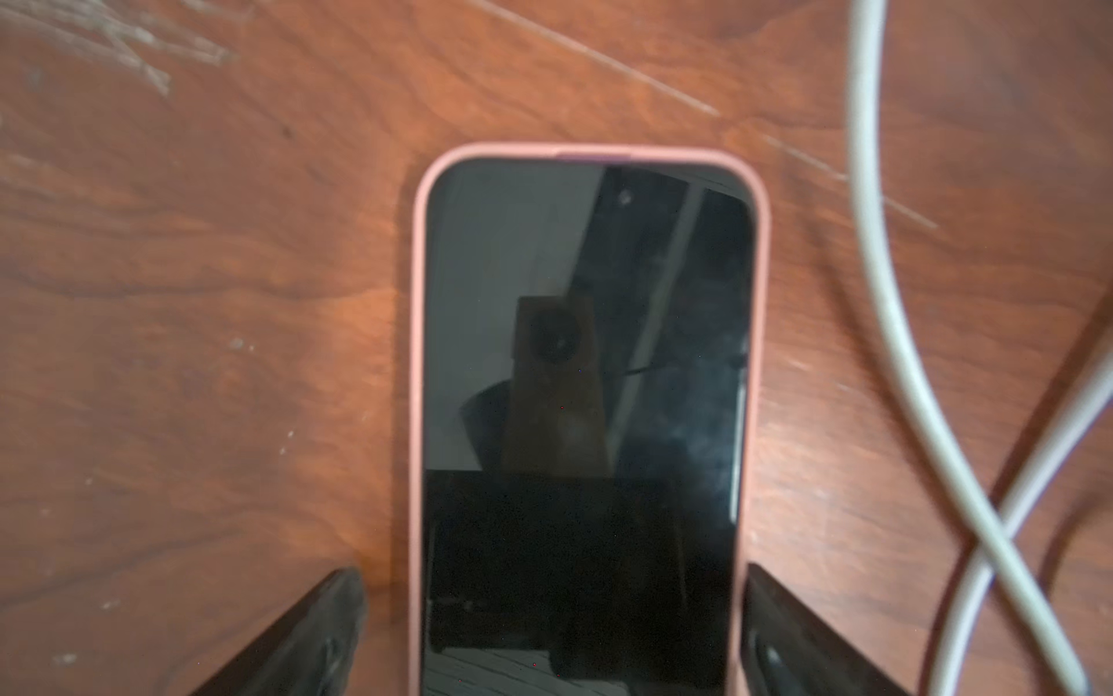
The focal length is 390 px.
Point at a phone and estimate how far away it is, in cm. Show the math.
Position in the image: (590, 362)
Edges: (410, 418), (754, 425)
Span in pixels = sqrt((754 - 410)^2 + (425 - 418)^2) = 344 px
Real span ≈ 8.1 cm
Depth = focal length * real span / span in pixels = 390 * 8.1 / 344 = 9.2 cm
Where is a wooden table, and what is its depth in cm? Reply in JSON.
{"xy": [181, 300], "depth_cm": 9.5}
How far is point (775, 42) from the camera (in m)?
0.090
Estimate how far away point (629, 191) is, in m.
0.089
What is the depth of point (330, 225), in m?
0.093
